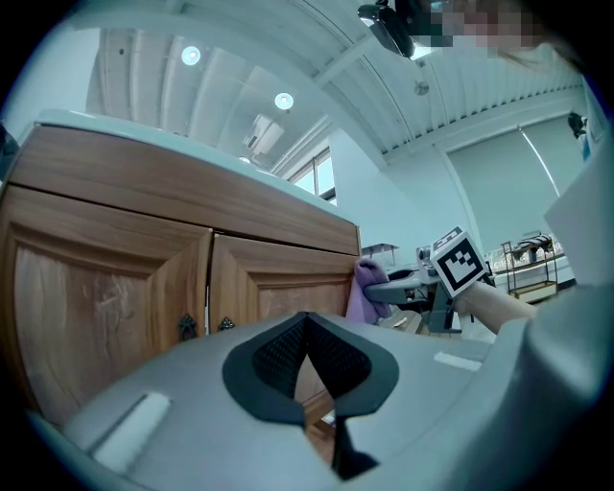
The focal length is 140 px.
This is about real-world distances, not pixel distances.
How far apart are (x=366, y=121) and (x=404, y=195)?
1.461 metres

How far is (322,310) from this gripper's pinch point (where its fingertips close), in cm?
11.9

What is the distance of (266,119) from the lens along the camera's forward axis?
12.516 ft

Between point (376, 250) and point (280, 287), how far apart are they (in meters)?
2.289

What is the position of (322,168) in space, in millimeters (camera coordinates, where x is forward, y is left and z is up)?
(4508, -538, 2448)

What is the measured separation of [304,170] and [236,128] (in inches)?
114.37

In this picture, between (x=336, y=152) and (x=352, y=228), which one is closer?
(x=352, y=228)

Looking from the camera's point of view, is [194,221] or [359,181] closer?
[194,221]

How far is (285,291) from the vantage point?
0.179 metres

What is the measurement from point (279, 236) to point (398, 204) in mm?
2849

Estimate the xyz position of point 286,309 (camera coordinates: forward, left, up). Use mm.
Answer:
(173, 26, -86)

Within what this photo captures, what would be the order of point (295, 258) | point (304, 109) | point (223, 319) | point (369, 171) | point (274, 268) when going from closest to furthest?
point (223, 319)
point (274, 268)
point (295, 258)
point (369, 171)
point (304, 109)

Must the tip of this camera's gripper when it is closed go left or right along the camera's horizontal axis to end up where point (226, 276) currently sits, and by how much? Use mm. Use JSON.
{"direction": "left", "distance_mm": 87}

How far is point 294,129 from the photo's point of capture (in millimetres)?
4189

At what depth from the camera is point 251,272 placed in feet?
0.488

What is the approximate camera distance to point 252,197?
0.168 metres

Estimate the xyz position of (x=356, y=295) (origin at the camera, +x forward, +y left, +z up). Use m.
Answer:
(0.248, -0.091, -0.100)

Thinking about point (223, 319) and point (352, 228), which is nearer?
point (223, 319)

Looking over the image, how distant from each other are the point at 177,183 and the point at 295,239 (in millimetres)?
155

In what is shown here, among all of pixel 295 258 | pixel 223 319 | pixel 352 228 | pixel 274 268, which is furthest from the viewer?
pixel 352 228

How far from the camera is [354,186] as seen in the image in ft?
10.290

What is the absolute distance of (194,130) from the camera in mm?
3667

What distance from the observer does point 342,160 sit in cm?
349.8

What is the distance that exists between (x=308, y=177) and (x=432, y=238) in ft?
14.070

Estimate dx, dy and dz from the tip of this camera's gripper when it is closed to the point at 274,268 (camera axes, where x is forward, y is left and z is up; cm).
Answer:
(5.9, 4.6, 2.2)

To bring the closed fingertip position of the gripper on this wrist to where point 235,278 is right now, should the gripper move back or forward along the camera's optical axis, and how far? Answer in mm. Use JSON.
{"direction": "forward", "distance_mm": 26}

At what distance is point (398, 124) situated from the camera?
187.1 centimetres
